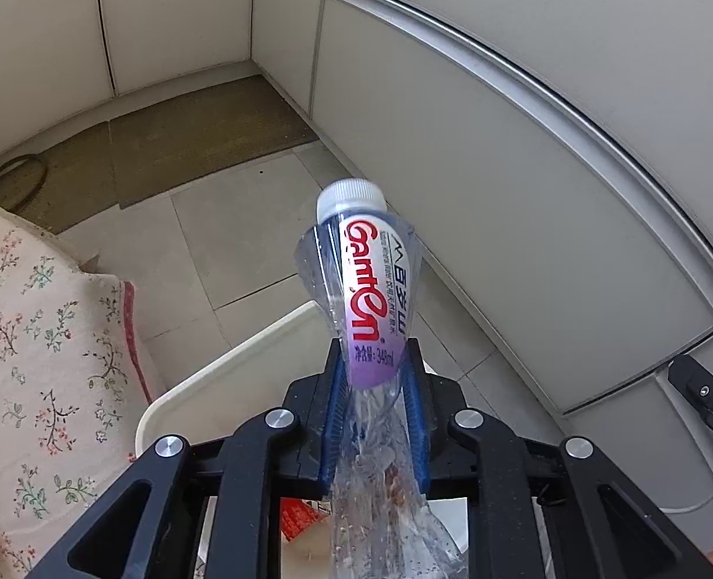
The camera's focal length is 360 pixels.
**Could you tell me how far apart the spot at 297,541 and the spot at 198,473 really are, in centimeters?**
About 43.1 centimeters apart.

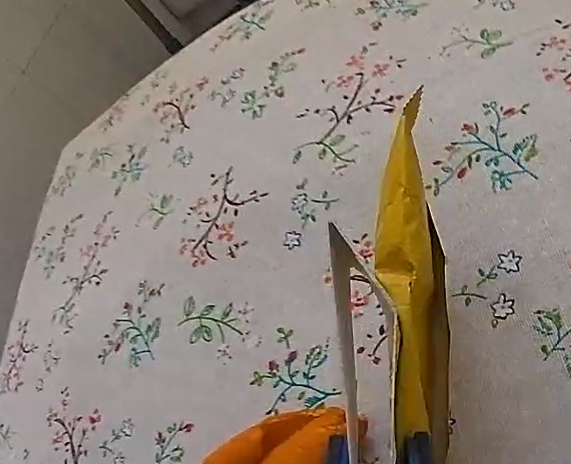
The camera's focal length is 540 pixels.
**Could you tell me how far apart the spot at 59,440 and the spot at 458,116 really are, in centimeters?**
About 28.0 centimeters apart.

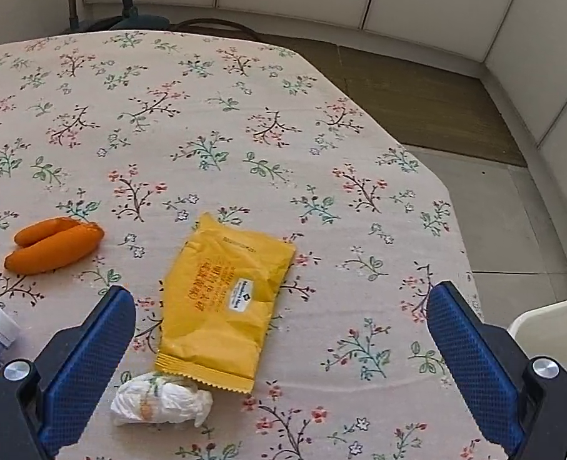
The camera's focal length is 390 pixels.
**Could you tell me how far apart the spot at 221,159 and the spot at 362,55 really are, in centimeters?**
About 84.5 centimeters apart.

